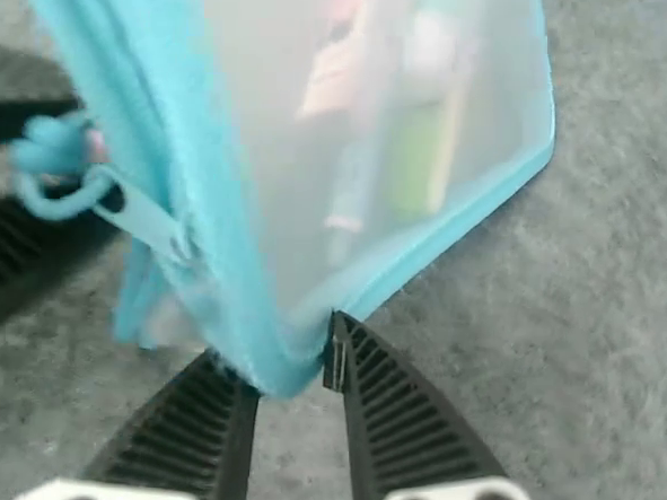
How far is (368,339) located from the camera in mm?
121

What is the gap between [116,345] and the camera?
19.4 centimetres

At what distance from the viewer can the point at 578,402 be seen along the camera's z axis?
0.708ft

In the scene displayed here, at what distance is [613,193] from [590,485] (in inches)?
5.13

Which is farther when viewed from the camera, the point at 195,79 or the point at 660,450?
the point at 660,450

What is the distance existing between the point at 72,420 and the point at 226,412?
0.392 feet

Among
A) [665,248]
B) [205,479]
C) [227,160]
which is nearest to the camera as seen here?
[205,479]

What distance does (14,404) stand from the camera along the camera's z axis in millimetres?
185

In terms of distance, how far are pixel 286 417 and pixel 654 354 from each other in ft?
0.539

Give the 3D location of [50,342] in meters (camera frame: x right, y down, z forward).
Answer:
(-0.105, 0.034, 0.191)

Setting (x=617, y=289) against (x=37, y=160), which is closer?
(x=37, y=160)

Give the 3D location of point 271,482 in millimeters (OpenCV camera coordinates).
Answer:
(-23, 88, 192)

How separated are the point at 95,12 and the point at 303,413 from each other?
0.509ft

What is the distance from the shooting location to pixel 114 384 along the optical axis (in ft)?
0.627

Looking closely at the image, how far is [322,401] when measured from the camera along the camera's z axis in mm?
201

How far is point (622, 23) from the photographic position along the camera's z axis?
0.856ft

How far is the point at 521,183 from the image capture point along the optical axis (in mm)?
227

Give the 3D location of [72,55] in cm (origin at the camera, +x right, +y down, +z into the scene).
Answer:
(-4.5, -3.3, 8.8)

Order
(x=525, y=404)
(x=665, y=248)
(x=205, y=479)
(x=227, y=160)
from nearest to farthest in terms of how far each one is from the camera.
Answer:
(x=205, y=479) < (x=227, y=160) < (x=525, y=404) < (x=665, y=248)

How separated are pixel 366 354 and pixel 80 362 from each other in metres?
0.126

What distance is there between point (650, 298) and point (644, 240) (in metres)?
0.027

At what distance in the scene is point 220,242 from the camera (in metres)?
0.103

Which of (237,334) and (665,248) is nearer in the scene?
(237,334)
